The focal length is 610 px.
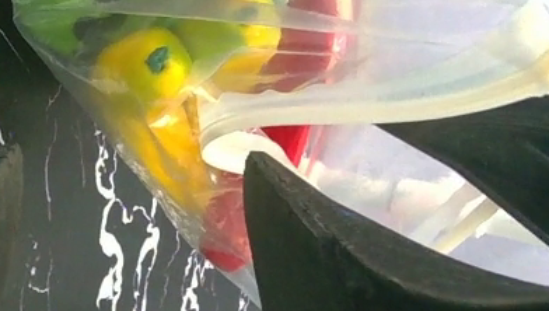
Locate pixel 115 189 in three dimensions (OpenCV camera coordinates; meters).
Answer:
(-0.096, 0.021, 0.361)

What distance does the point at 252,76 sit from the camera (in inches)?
6.46

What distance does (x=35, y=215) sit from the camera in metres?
0.299

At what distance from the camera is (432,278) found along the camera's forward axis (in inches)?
3.18

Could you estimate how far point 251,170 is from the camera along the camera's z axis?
13.9 cm

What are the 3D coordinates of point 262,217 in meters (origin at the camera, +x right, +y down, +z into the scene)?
(-0.003, 0.013, 0.130)

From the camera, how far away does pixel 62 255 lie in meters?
0.324

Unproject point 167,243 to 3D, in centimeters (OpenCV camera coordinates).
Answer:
(-7.6, 6.1, 42.7)

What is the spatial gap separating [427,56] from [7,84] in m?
0.200

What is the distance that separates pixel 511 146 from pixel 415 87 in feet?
0.155

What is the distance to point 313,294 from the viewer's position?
97 millimetres

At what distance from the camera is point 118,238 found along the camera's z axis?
371 millimetres

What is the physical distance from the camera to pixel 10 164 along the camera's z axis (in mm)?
132

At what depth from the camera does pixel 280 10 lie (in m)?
0.158

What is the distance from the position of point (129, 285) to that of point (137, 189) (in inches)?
2.45

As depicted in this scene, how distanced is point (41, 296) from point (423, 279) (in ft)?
0.920
